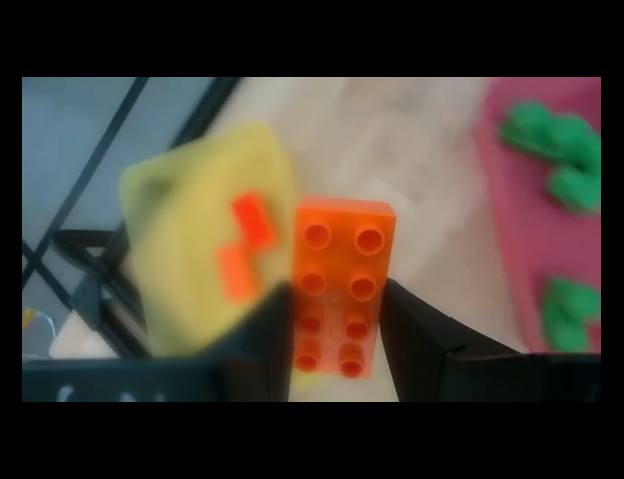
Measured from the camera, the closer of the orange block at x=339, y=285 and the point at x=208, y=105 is the orange block at x=339, y=285.
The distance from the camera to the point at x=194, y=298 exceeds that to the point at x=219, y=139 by 3 inches.
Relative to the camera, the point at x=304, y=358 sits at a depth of 4 inches.
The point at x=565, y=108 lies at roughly 10 inches from the camera.
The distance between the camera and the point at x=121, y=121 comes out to 53 inches.
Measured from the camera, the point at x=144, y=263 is 13 inches away.
